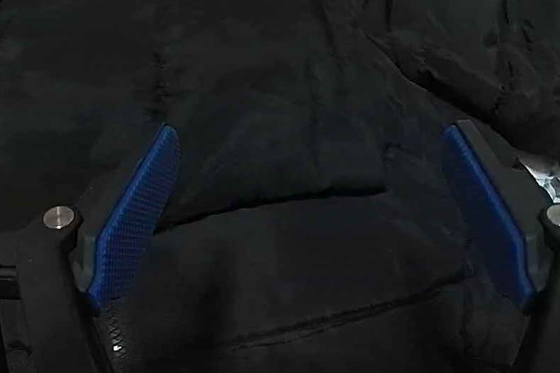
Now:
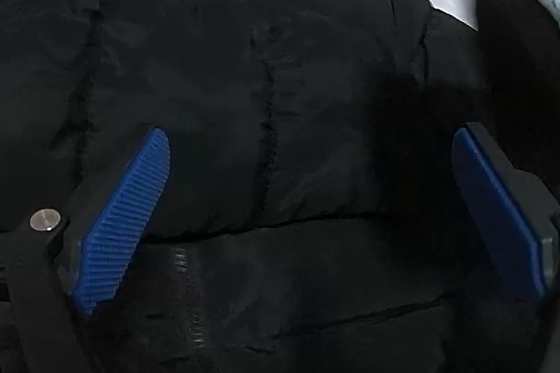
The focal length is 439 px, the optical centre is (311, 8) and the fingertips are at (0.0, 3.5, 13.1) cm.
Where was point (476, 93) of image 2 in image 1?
[464, 22]
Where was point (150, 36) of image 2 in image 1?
[25, 47]
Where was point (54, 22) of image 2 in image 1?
out of view
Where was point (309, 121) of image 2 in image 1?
[205, 96]
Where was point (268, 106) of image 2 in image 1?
[155, 89]
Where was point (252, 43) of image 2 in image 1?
[136, 29]
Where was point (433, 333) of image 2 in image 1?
[447, 317]
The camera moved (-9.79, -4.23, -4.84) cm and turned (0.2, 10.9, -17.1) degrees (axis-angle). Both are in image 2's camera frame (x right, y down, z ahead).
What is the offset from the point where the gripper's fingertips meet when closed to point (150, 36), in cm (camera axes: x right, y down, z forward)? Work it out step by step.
Same point in image 1: (25, 47)
Lens distortion: too large to triangulate
Depth by eye ≈ 21.1 cm
Right of the camera ≈ -8.1 cm
Down from the camera ≈ 1.4 cm
Offset = (right, down, depth) - fingertips = (-8.1, 1.4, 21.1) - (0.0, 3.5, 13.1) = (-8.1, -2.1, 8.0) cm
Between the fingers? no
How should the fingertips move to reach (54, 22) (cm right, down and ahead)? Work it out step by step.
Same point in image 1: out of view, so can't triangulate
Depth by eye ≈ 18.4 cm
Right of the camera ≈ -12.2 cm
Down from the camera ≈ 0.7 cm
Offset = (right, down, depth) - fingertips = (-12.2, 0.7, 18.4) - (0.0, 3.5, 13.1) = (-12.2, -2.8, 5.3) cm
Between the fingers? no
